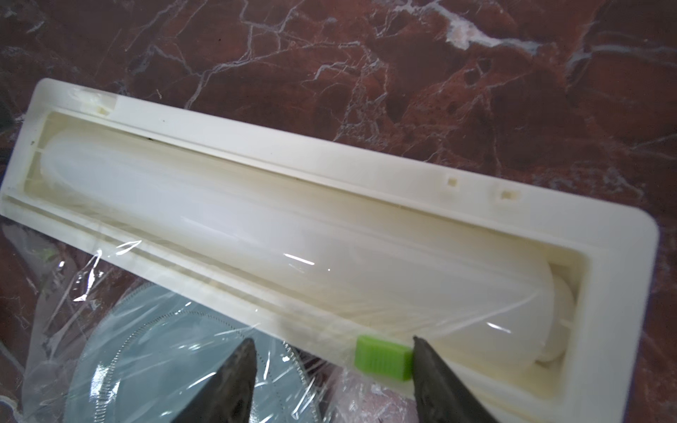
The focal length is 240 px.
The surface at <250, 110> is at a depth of 21.5 centimetres.
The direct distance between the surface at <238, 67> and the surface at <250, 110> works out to 4.4 centimetres.
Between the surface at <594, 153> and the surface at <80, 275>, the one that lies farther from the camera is the surface at <80, 275>.
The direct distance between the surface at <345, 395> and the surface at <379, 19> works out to 27.8 centimetres.
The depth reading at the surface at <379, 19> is 19.9 centimetres.
